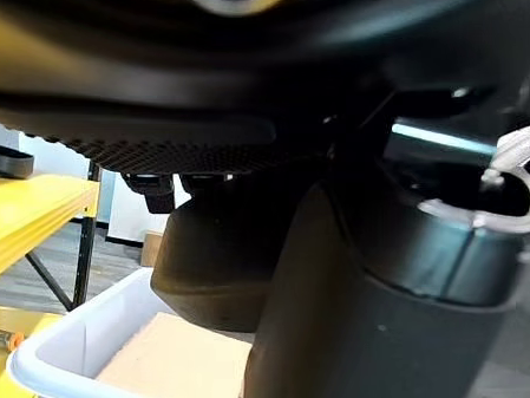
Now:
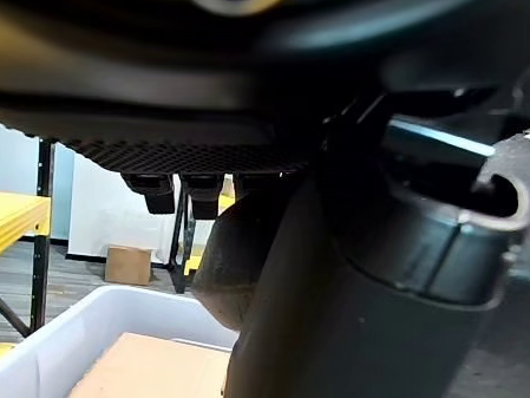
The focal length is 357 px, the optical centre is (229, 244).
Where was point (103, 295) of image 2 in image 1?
[139, 278]
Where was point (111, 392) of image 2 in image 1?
[146, 363]
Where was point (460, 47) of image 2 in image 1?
on the gripper
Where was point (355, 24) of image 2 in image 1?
on the gripper
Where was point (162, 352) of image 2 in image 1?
[193, 332]
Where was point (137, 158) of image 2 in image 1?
on the gripper
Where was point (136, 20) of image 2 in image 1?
on the gripper
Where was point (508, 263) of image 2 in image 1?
on the gripper
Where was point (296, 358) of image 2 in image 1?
on the gripper
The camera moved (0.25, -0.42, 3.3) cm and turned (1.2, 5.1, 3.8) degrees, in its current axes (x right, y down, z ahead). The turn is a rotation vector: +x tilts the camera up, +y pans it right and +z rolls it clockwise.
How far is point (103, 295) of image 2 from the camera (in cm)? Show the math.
In image 1: (139, 278)
Lens distortion: small
Without the rotation = (139, 278) rotated by (-1.2, -5.1, -3.8) degrees = (107, 294)
Shift in x = 107 - 103 = 4 px, too small to triangulate
Depth ≈ 66.6 cm
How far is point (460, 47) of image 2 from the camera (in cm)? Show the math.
In image 1: it moves with the camera, so can't triangulate
Depth ≈ 4.4 cm
